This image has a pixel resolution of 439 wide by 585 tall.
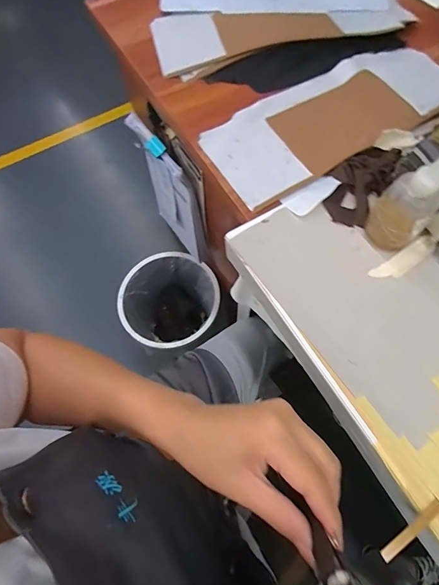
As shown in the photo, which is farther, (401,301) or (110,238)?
(110,238)

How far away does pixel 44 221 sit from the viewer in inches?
60.34

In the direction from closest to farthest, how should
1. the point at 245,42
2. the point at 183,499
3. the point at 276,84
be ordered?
the point at 183,499 < the point at 276,84 < the point at 245,42

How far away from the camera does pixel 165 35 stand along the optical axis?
0.657m

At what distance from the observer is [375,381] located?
411mm

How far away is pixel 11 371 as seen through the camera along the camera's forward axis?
1.017 feet

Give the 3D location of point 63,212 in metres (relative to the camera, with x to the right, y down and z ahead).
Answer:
(-0.637, -0.333, 1.535)

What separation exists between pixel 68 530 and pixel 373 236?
0.435m

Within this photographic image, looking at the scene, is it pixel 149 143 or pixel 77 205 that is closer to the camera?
pixel 149 143

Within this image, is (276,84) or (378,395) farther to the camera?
(276,84)

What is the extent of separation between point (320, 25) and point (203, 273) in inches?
23.68

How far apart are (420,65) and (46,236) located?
1444 mm

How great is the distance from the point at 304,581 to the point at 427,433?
23.1cm

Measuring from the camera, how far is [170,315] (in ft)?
3.770

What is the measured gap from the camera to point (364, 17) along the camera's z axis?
2.114 feet

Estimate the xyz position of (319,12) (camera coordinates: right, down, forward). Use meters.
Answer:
(0.185, -0.516, 0.650)

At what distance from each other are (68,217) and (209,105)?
45.34 inches

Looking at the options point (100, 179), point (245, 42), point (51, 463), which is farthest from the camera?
point (100, 179)

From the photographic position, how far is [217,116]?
0.566 metres

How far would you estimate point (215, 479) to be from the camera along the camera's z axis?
0.243 metres

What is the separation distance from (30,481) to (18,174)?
1.489 m

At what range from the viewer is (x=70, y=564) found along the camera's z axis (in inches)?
7.87

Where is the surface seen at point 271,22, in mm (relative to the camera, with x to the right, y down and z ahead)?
(96, -491, 647)
